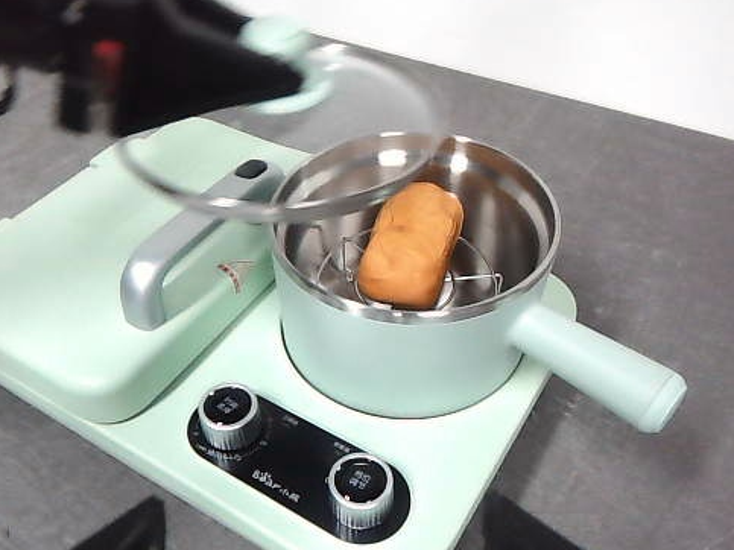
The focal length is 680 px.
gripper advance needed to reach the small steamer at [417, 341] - 21.2 cm
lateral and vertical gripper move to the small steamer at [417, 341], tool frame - right 4.6 cm, then down 4.4 cm
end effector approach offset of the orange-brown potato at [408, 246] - 25.5 cm
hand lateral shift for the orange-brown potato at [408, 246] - right 4.5 cm
